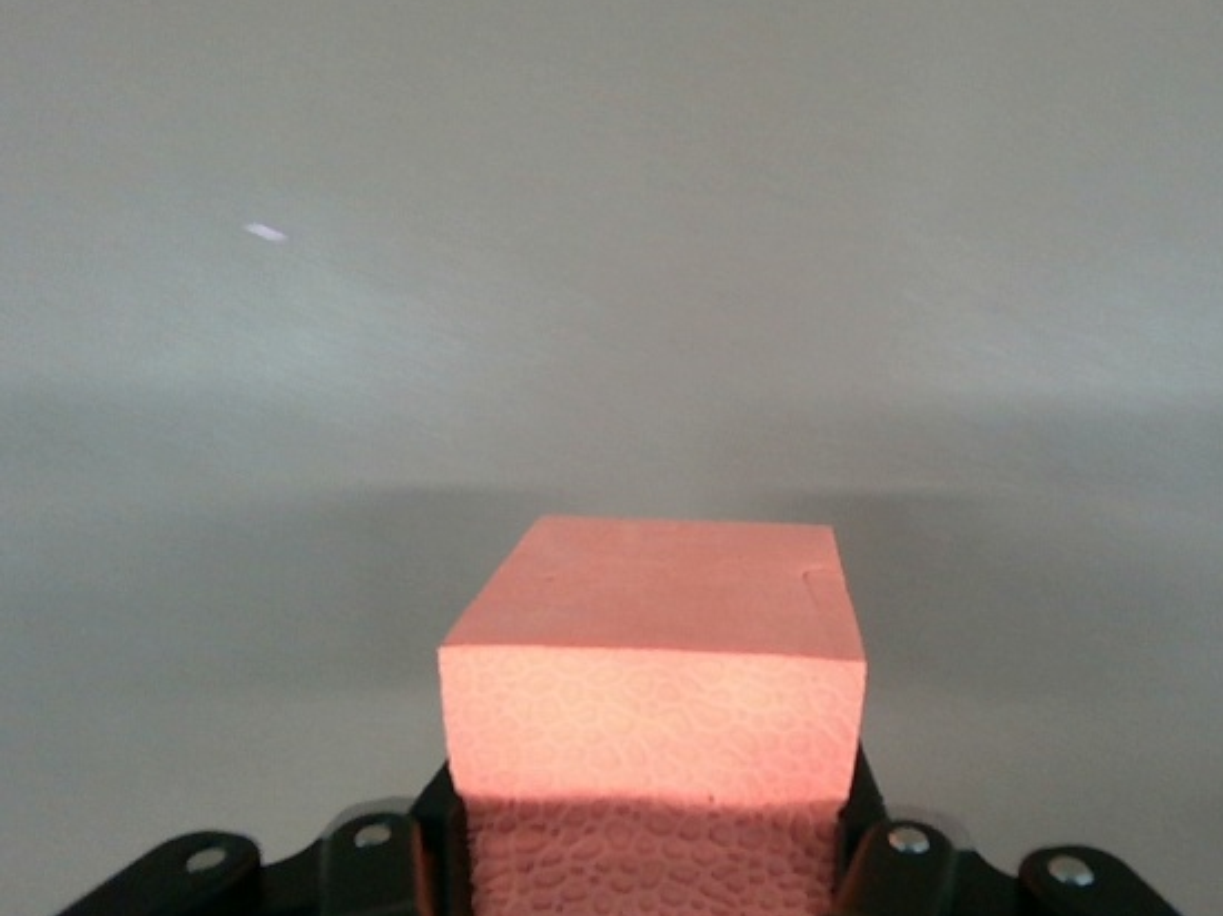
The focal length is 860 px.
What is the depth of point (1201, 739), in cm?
33.8
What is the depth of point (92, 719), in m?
0.314
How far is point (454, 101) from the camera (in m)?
0.302
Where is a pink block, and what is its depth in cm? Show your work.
Location: (654, 681)
Opposite edges: (450, 749), (854, 749)
Size in pixels = 854 − 450 = 404 px
True size ≈ 5.8 cm
Distance = focal length × true size ÷ size in pixels = 860 × 5.8 ÷ 404 = 12.3 cm
